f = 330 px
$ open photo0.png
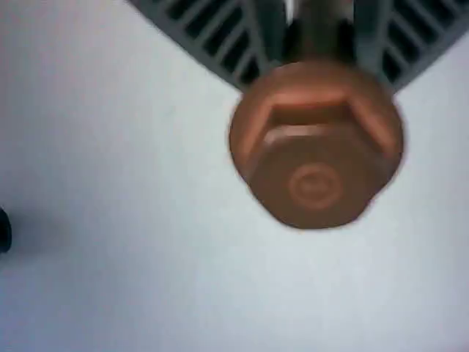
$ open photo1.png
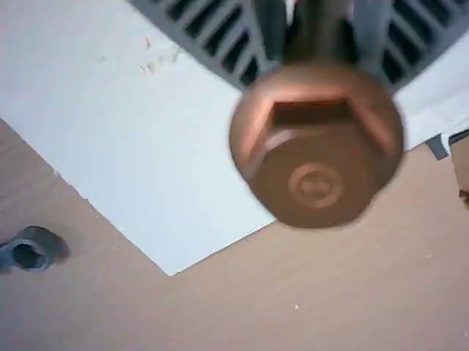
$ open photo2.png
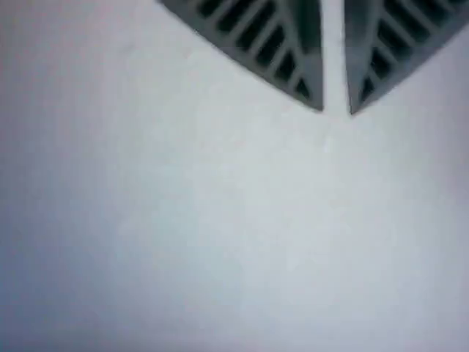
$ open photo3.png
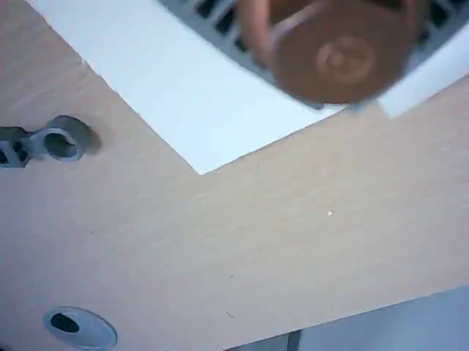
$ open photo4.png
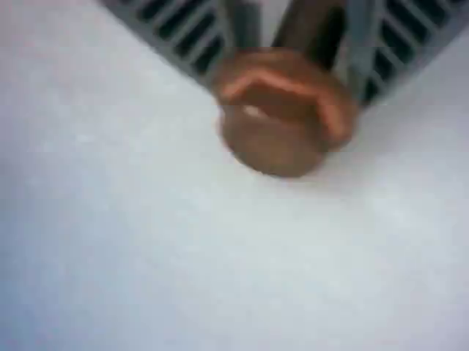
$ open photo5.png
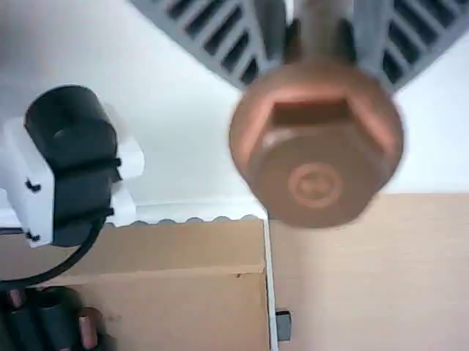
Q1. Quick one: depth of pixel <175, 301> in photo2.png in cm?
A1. 24.1

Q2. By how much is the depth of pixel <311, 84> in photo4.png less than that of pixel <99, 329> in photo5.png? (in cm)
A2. 21.4

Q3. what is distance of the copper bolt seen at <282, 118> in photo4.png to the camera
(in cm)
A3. 6.5

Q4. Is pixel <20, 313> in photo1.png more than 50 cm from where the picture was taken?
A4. No

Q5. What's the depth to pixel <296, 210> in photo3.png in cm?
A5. 24.8

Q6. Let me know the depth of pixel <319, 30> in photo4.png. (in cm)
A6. 7.8

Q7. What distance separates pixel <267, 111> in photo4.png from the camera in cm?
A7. 6.5

